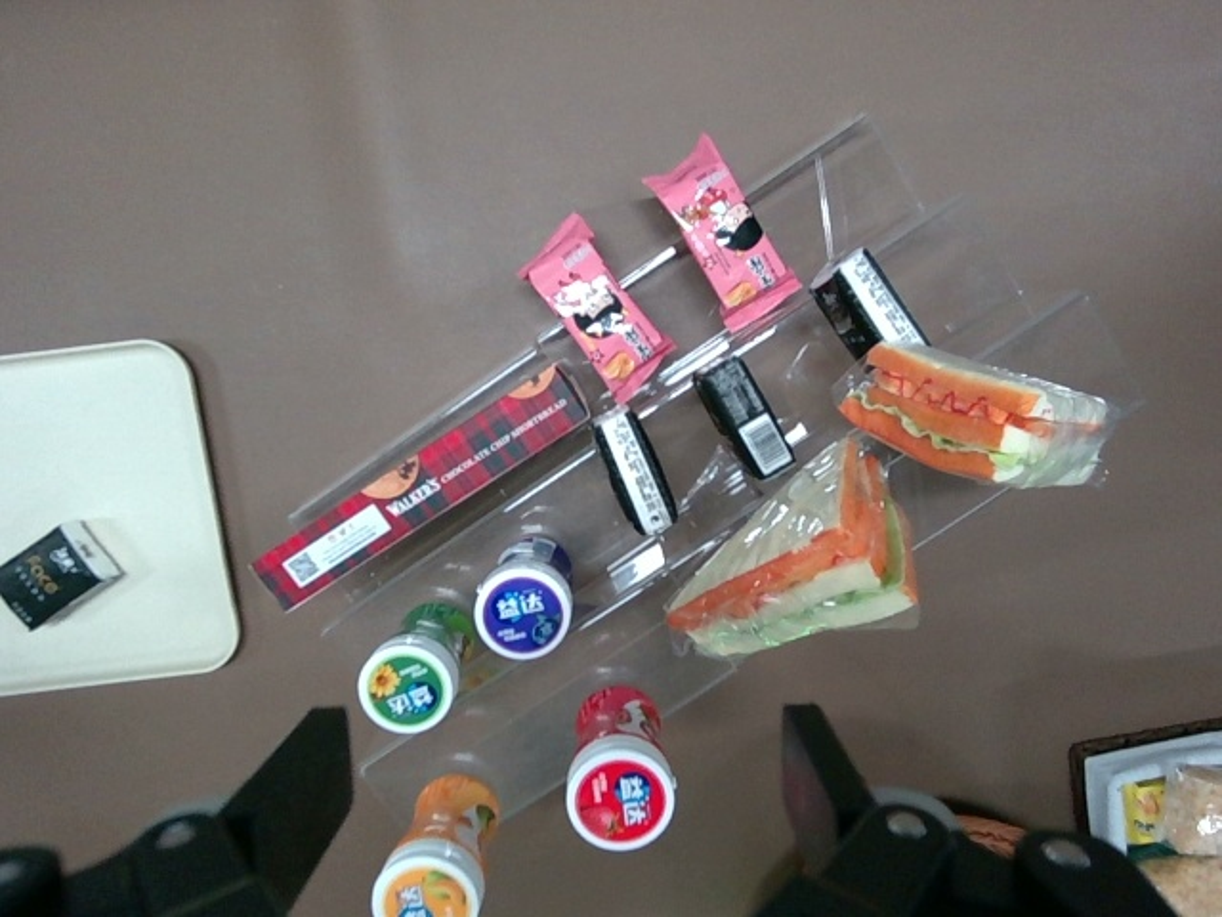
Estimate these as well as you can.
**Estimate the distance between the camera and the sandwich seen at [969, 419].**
354 mm

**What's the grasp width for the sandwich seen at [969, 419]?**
54 mm

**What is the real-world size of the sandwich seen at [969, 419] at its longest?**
144 mm

